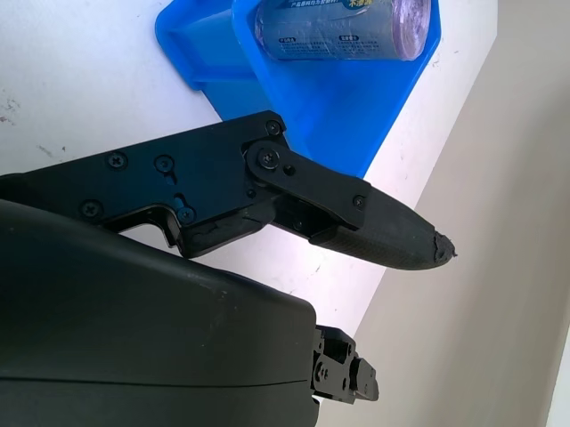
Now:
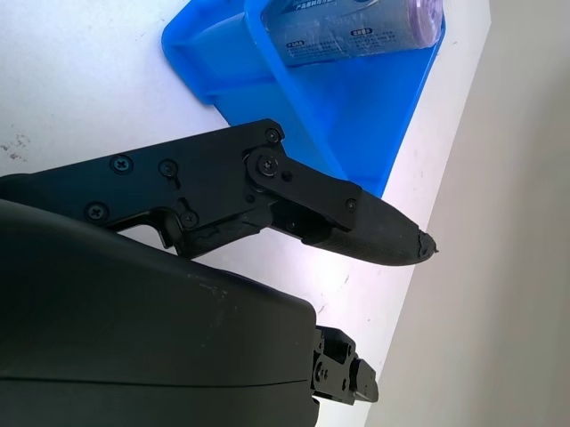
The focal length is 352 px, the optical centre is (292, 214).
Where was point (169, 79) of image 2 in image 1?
[161, 61]
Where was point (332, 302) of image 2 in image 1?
[301, 288]
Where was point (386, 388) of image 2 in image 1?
hidden
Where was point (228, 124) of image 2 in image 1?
[216, 112]
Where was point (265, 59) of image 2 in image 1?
[248, 56]
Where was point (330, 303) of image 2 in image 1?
[299, 289]
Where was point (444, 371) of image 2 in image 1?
[404, 366]
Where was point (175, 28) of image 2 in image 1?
[169, 15]
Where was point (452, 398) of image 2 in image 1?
[408, 391]
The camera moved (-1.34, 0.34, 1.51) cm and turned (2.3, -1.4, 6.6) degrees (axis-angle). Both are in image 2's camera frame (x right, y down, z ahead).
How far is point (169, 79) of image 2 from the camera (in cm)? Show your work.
Same point in image 1: (161, 61)
Lens distortion: small
Corrected for the turn = (161, 61) rotated by (-2.3, 1.4, -6.6) degrees = (157, 94)
Shift in y = 94 - 79 = 15 px
Pixels from centre = 94 - 214 = -120 px
Depth = (focal length * move down - pixels from centre * move ahead) / shift = (352 * 0.34 - (-120) * 1.51) / 15 = (119.68 - (-181.2)) / 15 = 300.88 / 15 = 20.1 cm
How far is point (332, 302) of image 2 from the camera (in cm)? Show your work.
Same point in image 1: (301, 288)
Lens distortion: small
Corrected for the turn = (301, 288) rotated by (-2.3, 1.4, -6.6) degrees = (319, 301)
Shift in x = 319 - 332 = -13 px
Pixels from centre = 319 - 292 = 27 px
Depth = (focal length * move right - pixels from centre * move ahead) / shift = (352 * (-1.34) - 27 * 1.51) / (-13) = (-471.68 - 40.77) / (-13) = -512.45 / (-13) = 39.4 cm
